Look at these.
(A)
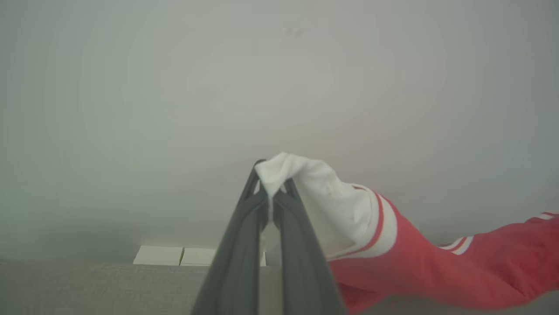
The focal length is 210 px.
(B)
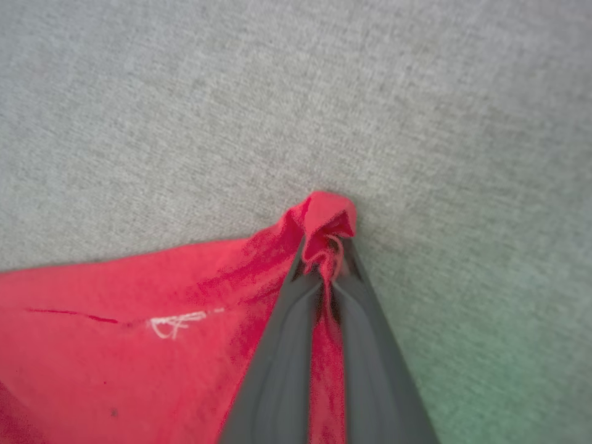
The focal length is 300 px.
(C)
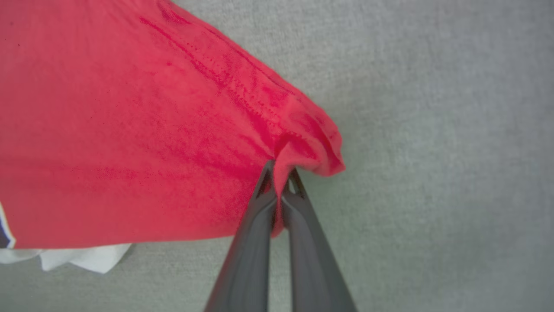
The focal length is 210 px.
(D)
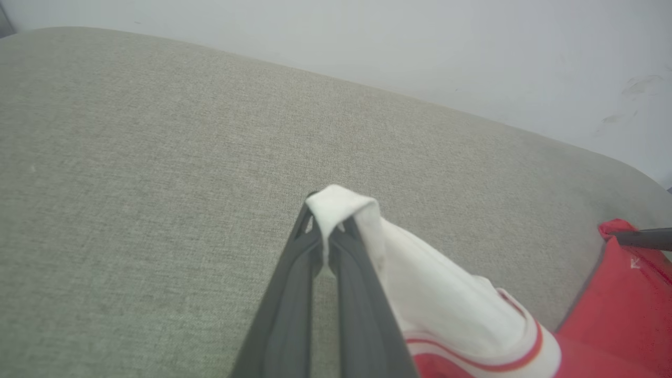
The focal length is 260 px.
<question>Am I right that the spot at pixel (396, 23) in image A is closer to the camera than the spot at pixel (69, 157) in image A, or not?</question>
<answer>yes</answer>
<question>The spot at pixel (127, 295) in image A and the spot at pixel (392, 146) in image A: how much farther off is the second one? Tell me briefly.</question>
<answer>Approximately 13.5 centimeters.</answer>
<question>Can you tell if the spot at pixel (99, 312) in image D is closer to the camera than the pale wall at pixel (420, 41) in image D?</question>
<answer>yes</answer>
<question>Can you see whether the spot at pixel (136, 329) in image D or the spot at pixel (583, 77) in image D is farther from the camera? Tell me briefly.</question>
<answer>Looks like the spot at pixel (583, 77) in image D.</answer>
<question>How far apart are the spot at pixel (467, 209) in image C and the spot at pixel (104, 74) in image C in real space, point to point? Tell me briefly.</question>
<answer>Estimated: 21.3 centimeters.</answer>
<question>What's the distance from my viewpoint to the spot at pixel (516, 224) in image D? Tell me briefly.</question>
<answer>Approximately 22.4 centimeters.</answer>
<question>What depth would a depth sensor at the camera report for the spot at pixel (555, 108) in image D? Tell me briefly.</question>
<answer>Close to 60.2 centimeters.</answer>
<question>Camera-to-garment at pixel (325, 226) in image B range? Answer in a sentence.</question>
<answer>The depth is 8.6 centimeters.</answer>
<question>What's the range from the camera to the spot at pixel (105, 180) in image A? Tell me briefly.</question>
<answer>About 36.9 centimeters from the camera.</answer>
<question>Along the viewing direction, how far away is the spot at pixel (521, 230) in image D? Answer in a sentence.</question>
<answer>The depth is 22.0 centimeters.</answer>
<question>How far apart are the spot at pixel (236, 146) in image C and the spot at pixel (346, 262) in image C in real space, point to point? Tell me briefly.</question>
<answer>Best guess: 8.8 centimeters.</answer>
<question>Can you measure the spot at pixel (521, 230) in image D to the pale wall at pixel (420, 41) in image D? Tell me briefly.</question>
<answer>Around 43.0 centimeters.</answer>
